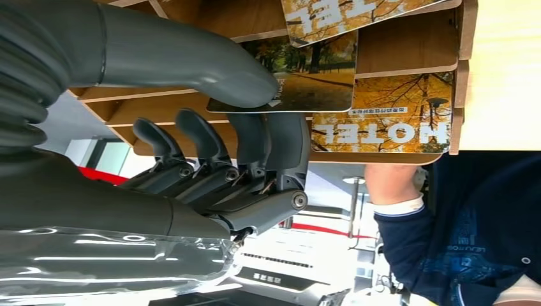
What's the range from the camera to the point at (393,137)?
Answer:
15.4 centimetres.
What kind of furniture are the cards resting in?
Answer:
A wooden rack with compartments.
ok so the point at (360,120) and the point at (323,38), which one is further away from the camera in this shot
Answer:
The point at (360,120).
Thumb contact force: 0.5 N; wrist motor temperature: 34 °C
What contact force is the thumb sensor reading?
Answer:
The thumb sensor is reading a contact force of 0.5 N.
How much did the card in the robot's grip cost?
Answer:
Can't tell from the photo.
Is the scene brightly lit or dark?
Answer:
Brightly lit.
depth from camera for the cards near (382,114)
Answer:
15.6 centimetres.
